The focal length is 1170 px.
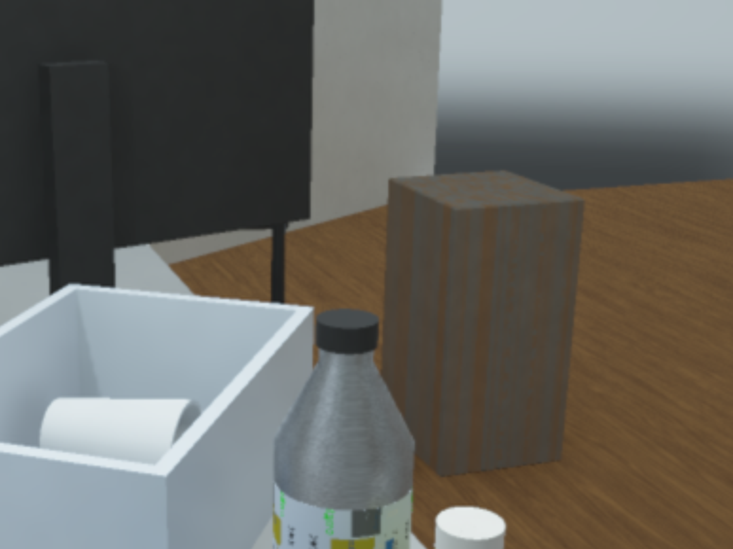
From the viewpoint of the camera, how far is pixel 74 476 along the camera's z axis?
1.963 ft

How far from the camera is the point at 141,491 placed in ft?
1.942

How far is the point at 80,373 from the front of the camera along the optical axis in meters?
0.915

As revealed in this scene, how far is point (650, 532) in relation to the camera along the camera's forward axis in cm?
257.7

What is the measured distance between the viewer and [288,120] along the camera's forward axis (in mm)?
1160

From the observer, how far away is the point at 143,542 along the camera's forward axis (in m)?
0.600
